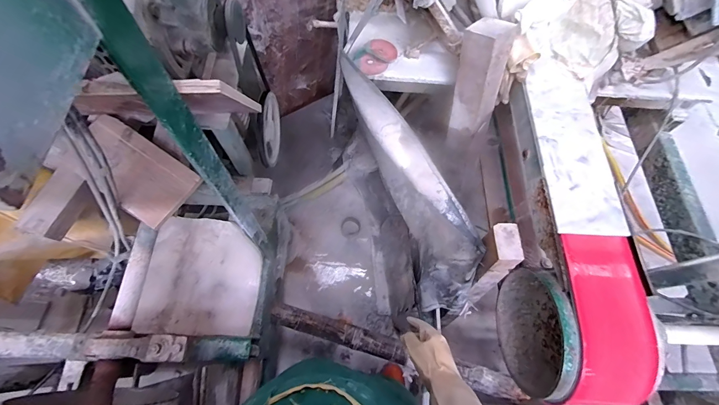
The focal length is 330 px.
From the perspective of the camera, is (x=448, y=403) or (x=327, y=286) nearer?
(x=448, y=403)

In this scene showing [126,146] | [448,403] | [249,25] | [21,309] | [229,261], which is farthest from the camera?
[21,309]

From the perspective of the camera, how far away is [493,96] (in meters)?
0.815

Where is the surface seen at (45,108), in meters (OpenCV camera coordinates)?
(-0.216, -0.064, 0.224)

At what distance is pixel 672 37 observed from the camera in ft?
2.644

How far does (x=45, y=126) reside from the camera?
8.79 inches

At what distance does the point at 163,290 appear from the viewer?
86.6 centimetres

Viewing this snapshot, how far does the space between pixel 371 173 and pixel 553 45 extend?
77.7 cm

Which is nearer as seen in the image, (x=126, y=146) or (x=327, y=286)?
(x=126, y=146)

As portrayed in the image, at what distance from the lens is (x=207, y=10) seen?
1.890 ft

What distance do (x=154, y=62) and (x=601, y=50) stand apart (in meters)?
0.916

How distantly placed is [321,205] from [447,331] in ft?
2.360

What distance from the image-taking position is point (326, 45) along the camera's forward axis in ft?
4.349

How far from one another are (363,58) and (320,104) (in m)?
0.843

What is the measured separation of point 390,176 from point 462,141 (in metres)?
0.258

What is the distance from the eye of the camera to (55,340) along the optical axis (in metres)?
0.742

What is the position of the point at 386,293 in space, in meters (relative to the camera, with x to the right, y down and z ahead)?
(0.109, 0.370, 1.322)

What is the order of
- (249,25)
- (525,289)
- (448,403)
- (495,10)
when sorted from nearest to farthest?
(448,403) < (495,10) < (525,289) < (249,25)

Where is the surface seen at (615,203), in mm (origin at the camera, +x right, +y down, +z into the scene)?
(524, 3, 666)

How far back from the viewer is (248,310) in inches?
34.52

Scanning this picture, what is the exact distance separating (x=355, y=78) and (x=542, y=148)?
18.84 inches

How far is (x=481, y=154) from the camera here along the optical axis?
1.004 meters

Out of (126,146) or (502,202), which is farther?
(502,202)
